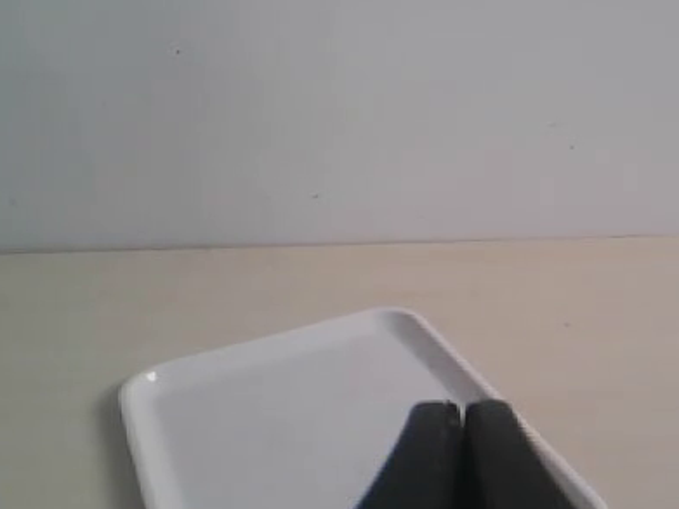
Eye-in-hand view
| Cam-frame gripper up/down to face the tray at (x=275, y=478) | Down. |
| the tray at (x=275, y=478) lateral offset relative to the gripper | Left: 90 mm. |
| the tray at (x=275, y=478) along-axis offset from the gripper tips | 268 mm. |
